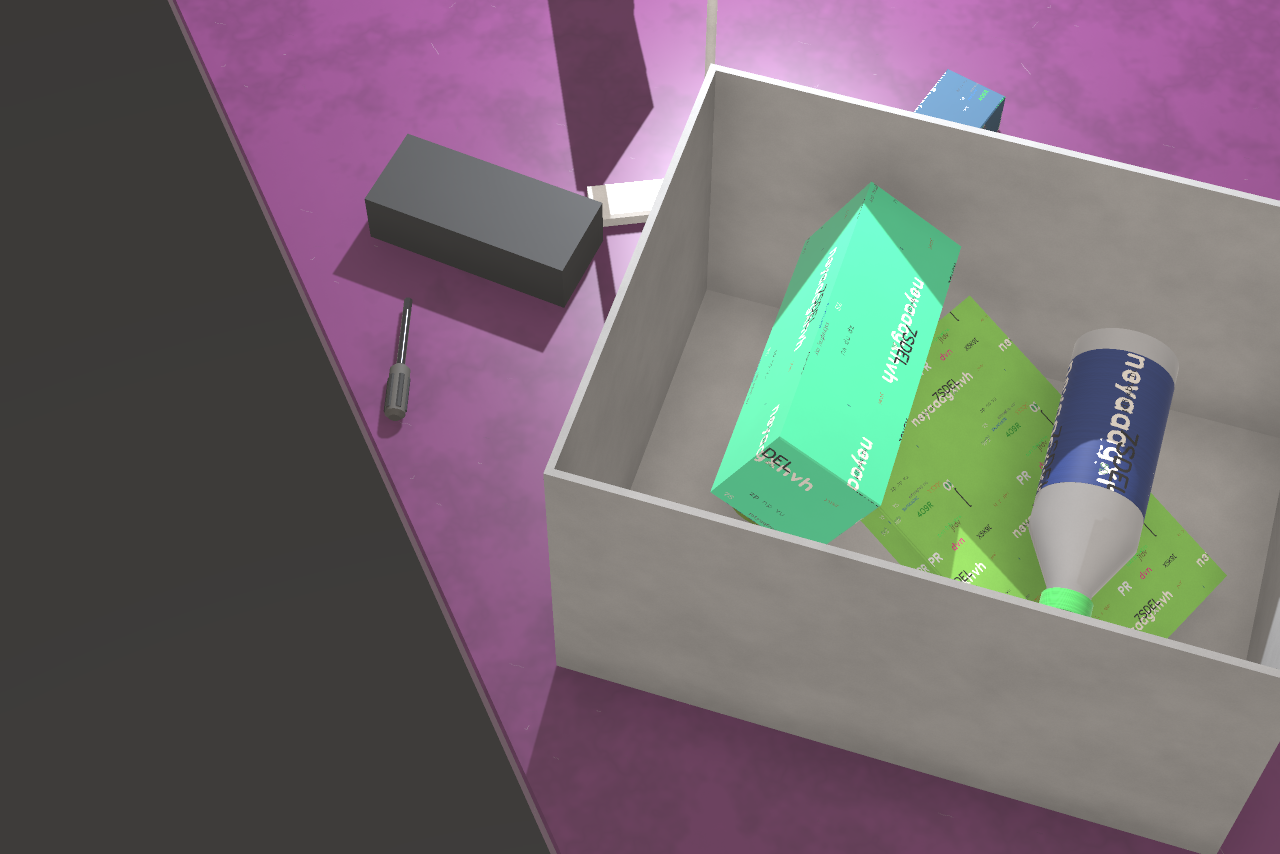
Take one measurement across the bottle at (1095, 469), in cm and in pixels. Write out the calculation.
Actual size: about 6.2 cm
Endpoints: (1045, 457), (1152, 483)
Apparent size = sqrt((1152 - 1045)^2 + (483 - 457)^2) = 110 px
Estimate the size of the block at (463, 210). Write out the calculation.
Actual size: about 15.4 cm
Endpoints: (377, 179), (592, 258)
Apparent size = sqrt((592 - 377)^2 + (258 - 179)^2) = 229 px
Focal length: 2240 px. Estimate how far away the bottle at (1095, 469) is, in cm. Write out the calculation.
Distance = focal length * actual size / apparent size = 2240 * 6.2 / 110 = 126.3 cm
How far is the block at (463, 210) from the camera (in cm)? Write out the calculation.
Distance = focal length * actual size / apparent size = 2240 * 15.4 / 229 = 150.6 cm
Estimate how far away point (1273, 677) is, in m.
1.11
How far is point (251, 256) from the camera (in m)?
2.41
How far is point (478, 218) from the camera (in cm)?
149.0
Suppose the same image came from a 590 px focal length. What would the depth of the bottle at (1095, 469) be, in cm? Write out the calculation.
Distance = focal length * actual size / apparent size = 590 * 6.2 / 110 = 33.3 cm
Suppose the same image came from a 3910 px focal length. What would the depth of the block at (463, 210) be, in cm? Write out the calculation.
Distance = focal length * actual size / apparent size = 3910 * 15.4 / 229 = 262.9 cm
